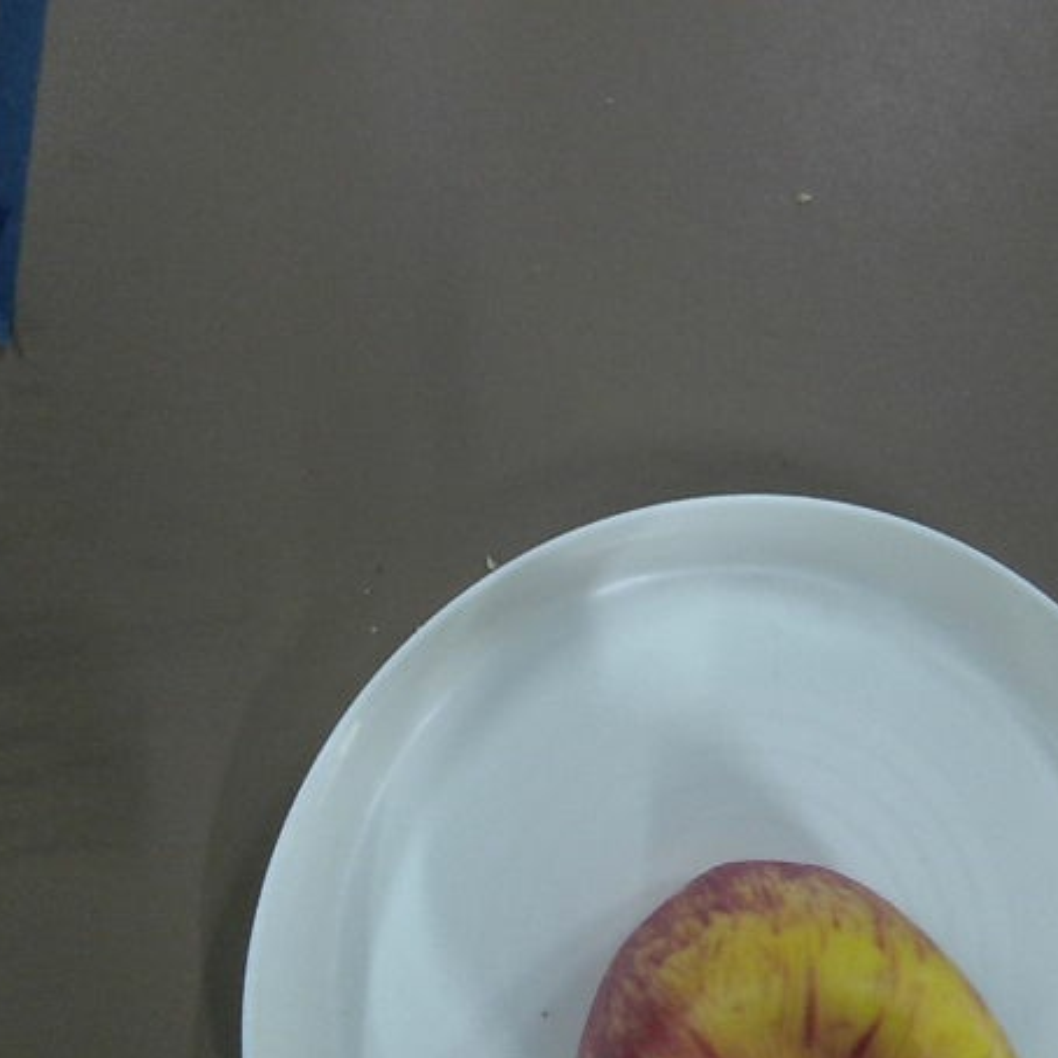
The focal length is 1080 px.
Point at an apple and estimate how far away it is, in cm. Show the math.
Pixel: (779, 991)
Edges: (600, 990), (972, 990)
Span in pixels = 972 − 600 = 372 px
Real span ≈ 5.9 cm
Distance from the camera = focal length × real span ÷ span in pixels = 1080 × 5.9 ÷ 372 = 17.1 cm
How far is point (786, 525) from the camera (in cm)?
21.3
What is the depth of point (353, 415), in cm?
21.8
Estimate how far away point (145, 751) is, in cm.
20.8
